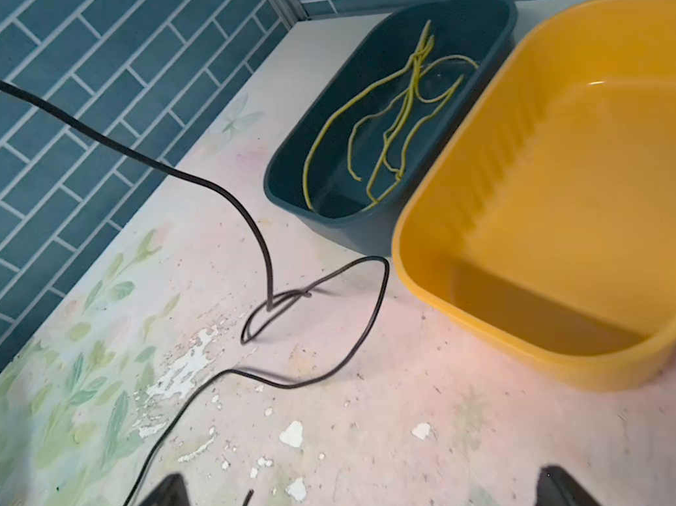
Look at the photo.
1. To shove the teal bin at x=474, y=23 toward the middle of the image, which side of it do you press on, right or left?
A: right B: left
A
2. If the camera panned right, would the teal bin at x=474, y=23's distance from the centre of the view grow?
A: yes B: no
B
